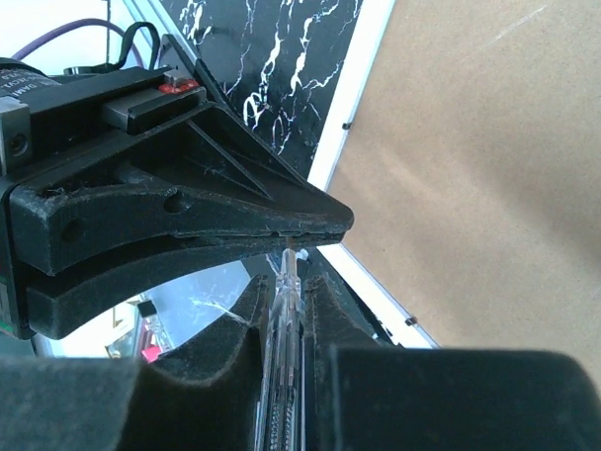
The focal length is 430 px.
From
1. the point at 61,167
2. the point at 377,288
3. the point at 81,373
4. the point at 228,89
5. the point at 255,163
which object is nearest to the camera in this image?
the point at 81,373

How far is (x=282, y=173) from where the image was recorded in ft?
0.618

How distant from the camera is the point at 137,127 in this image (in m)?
0.149

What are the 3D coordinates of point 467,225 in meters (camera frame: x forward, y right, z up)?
(0.207, 0.082, 0.000)

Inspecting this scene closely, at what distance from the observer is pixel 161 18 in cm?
49.8

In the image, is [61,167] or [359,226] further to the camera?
[359,226]

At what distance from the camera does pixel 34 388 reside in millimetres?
32

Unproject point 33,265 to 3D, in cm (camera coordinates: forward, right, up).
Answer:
(11.9, -7.4, -1.1)

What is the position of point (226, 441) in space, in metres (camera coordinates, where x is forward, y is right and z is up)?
(0.062, -0.011, -0.032)

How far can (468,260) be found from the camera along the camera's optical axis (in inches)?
8.28

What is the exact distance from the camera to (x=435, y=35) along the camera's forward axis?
0.659 feet

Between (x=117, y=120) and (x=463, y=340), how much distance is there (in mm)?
192

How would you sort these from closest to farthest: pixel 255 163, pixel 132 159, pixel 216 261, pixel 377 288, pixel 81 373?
1. pixel 81 373
2. pixel 132 159
3. pixel 216 261
4. pixel 255 163
5. pixel 377 288

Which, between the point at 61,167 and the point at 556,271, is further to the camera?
the point at 556,271

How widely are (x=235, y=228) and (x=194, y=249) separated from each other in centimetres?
1.7

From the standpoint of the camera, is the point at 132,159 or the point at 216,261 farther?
the point at 216,261

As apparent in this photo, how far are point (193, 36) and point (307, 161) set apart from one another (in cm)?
21.6

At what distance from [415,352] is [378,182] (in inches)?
8.72

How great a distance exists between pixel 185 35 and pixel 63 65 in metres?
0.316

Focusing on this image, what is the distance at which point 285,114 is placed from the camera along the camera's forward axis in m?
0.344

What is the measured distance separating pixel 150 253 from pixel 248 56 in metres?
0.272

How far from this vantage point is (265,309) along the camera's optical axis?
112mm

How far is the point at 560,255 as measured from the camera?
0.174 m
